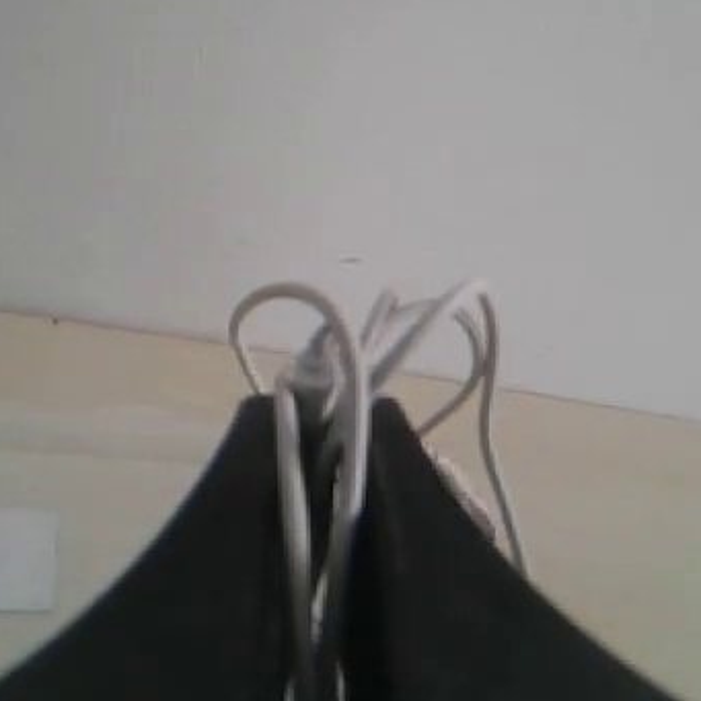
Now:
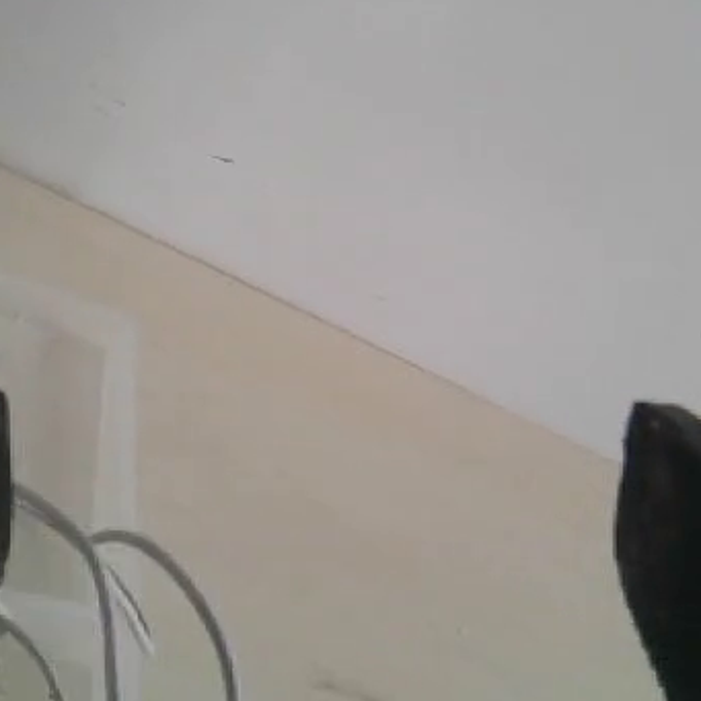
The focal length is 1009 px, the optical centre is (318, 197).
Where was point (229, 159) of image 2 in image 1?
[349, 257]
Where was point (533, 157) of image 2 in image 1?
[637, 158]
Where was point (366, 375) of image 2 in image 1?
[556, 427]
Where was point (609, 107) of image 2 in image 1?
[692, 85]
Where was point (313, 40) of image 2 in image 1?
[386, 119]
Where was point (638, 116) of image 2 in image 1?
out of view
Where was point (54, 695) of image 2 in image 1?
out of view
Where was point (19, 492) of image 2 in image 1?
on the gripper
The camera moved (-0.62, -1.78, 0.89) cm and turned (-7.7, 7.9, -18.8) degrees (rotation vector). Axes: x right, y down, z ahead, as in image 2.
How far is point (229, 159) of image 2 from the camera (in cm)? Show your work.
Match in image 1: (349, 257)
Lens distortion: small
Without the rotation = (349, 257) rotated by (7.7, -7.9, 18.8) degrees = (213, 107)
Shift in y = 107 - 159 = -52 px
Pixels from centre = 107 - 197 = -90 px
Depth = (focal length * move down - pixels from centre * move ahead) / shift = (1009 * (-1.78) - (-90) * 0.89) / (-52) = (-1796.02 - (-80.1)) / (-52) = -1715.92 / (-52) = 33.0 cm
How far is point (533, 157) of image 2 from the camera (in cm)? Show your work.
Match in image 1: (637, 158)
Lens distortion: small
Without the rotation = (637, 158) rotated by (7.7, -7.9, 18.8) degrees = (511, 107)
Shift in y = 107 - 157 = -50 px
Pixels from centre = 107 - 197 = -90 px
Depth = (focal length * move down - pixels from centre * move ahead) / shift = (1009 * (-1.78) - (-90) * 0.89) / (-50) = (-1796.02 - (-80.1)) / (-50) = -1715.92 / (-50) = 34.3 cm
